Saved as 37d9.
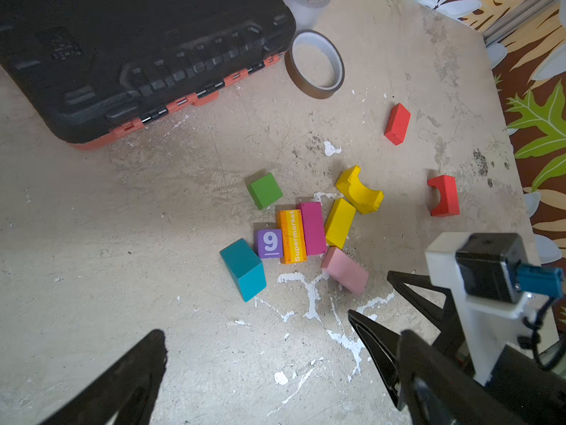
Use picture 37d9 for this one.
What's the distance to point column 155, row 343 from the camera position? About 0.088 m.
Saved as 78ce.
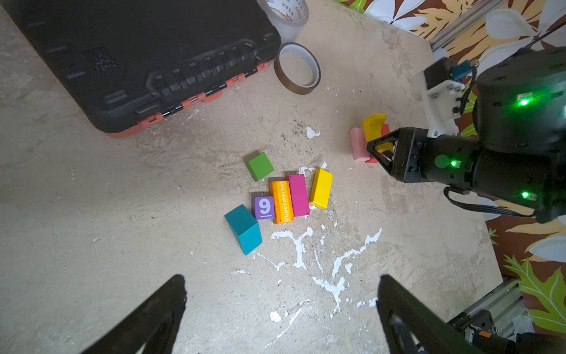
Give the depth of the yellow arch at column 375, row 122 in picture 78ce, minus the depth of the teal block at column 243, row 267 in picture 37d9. 0.123 m.
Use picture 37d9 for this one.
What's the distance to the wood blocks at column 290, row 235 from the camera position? About 0.278 m.
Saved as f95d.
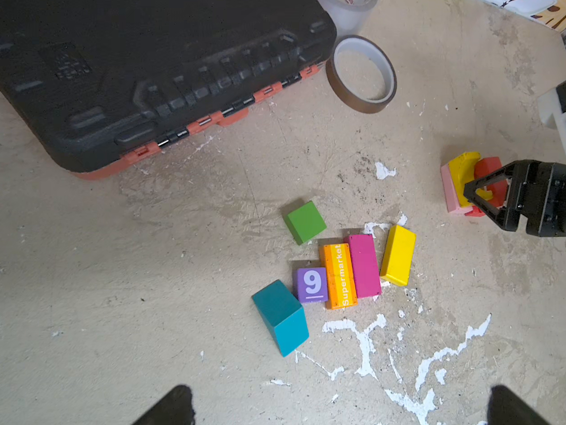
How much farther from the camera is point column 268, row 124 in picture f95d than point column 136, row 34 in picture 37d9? 0.132 m.
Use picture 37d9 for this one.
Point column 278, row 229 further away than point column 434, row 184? No.
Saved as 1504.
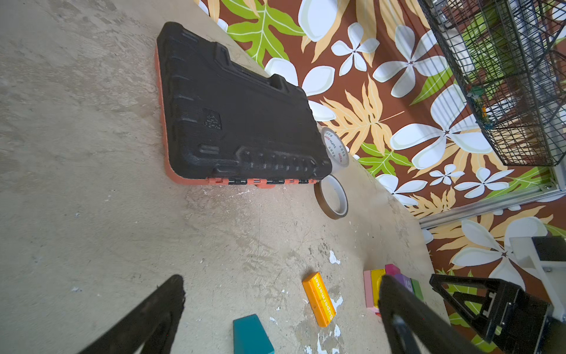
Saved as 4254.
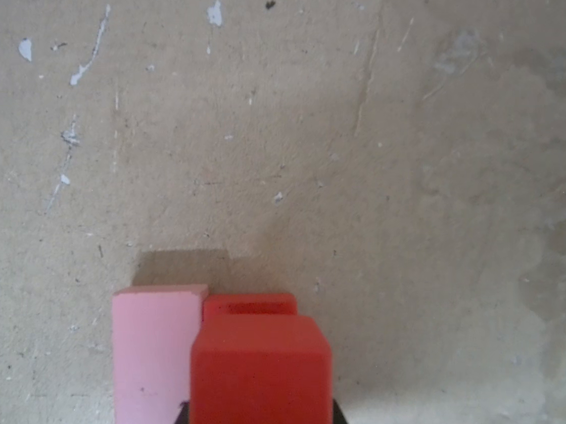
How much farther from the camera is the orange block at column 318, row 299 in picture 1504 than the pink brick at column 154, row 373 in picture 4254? 0.170 m.
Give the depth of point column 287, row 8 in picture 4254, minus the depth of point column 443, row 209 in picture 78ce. -0.358 m.
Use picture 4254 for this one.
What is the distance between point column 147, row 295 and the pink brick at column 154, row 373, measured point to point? About 0.023 m.
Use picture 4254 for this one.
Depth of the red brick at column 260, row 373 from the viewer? About 0.069 m.
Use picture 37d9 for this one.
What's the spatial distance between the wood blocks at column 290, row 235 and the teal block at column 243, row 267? About 0.067 m.
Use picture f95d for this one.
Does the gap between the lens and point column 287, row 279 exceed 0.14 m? Yes.
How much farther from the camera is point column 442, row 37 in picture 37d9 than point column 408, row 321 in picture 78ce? 0.456 m.
